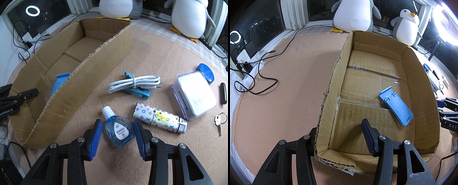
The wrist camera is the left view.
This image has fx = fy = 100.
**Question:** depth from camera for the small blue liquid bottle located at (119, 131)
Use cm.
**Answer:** ~10.4 cm

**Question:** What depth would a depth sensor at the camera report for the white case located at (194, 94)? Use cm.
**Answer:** ~10.2 cm

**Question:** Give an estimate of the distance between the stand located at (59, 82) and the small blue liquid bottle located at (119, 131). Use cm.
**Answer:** ~14.3 cm

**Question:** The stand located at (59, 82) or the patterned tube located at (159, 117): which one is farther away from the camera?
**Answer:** The stand

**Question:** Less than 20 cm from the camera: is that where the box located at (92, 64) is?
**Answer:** Yes

